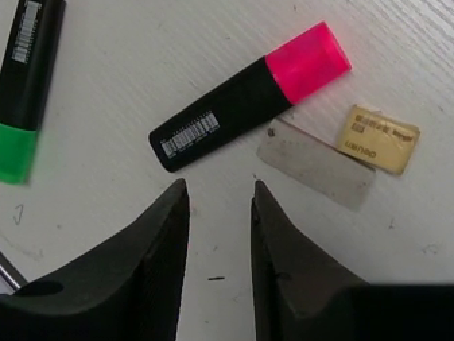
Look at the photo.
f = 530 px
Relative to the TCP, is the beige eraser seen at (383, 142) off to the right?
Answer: Yes
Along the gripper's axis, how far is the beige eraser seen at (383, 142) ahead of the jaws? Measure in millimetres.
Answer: Close to 66 millimetres.
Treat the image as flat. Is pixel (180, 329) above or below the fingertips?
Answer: Pixel (180, 329) appears below the fingertips in the image.
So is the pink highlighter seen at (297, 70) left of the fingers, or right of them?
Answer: Right, as far as I can tell.
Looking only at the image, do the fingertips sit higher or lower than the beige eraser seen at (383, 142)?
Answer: The fingertips are lower in the image.
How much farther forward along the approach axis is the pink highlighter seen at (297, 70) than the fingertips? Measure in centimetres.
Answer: Around 9.3 centimetres to go.
